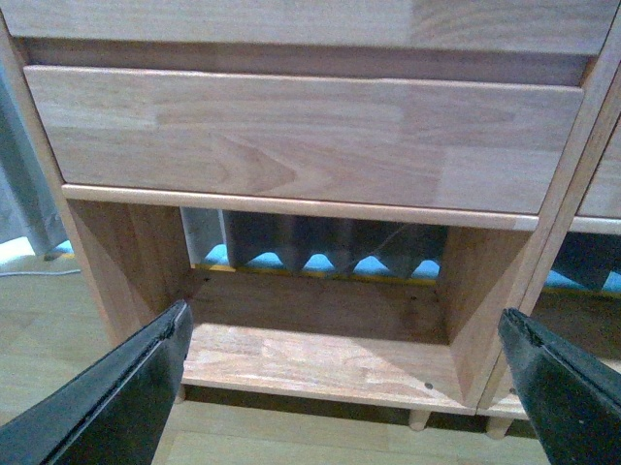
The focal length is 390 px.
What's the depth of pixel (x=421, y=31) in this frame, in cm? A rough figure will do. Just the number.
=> 33
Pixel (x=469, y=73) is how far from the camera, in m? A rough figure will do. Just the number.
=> 0.36
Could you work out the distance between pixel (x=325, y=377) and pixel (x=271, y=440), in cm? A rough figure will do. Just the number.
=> 19
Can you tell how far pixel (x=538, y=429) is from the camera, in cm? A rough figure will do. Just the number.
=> 9
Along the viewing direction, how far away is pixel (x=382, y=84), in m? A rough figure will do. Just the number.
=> 0.36
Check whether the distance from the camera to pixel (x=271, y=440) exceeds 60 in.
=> No
